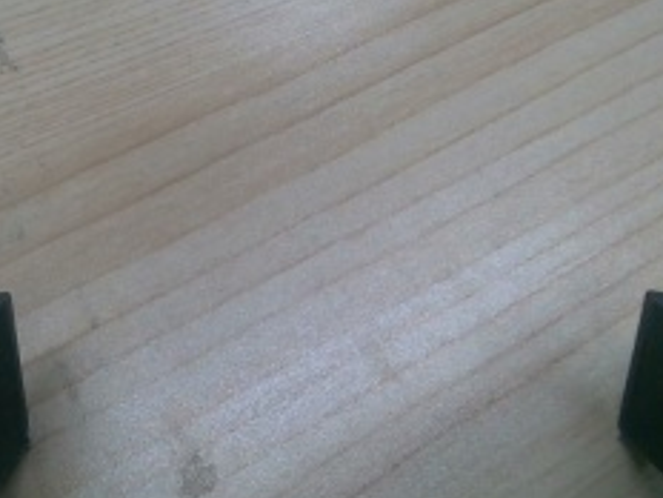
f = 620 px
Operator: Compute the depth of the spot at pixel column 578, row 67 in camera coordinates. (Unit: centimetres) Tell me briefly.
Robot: Roughly 13.9 centimeters from the viewpoint.
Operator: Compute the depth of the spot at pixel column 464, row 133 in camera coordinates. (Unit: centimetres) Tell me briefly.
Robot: Roughly 12.8 centimeters from the viewpoint.
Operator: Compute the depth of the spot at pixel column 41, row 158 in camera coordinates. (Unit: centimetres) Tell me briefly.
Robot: Roughly 11.5 centimeters from the viewpoint.
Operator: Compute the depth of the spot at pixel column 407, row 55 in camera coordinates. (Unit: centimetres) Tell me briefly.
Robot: Roughly 13.6 centimeters from the viewpoint.
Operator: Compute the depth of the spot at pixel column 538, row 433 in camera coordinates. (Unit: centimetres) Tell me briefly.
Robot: Roughly 10.0 centimeters from the viewpoint.
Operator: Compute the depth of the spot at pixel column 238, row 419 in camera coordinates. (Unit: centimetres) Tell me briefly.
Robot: Roughly 9.6 centimeters from the viewpoint.
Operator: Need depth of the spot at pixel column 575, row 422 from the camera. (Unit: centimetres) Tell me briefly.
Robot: Roughly 10.2 centimeters from the viewpoint.
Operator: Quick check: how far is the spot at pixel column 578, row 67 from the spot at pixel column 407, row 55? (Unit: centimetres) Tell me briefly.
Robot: ~3.6 centimeters
